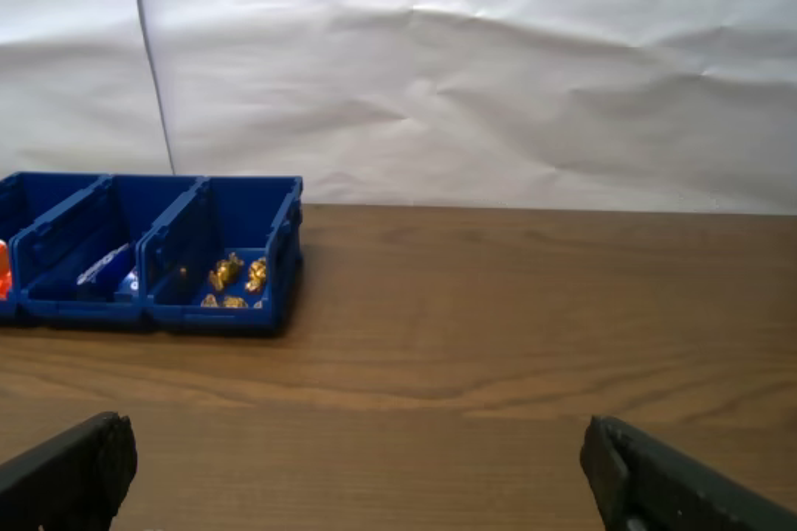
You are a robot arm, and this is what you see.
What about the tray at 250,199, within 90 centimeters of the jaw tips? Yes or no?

yes

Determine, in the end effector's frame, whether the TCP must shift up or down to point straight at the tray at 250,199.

down

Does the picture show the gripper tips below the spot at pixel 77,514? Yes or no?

no

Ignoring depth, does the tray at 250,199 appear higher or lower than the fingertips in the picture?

higher

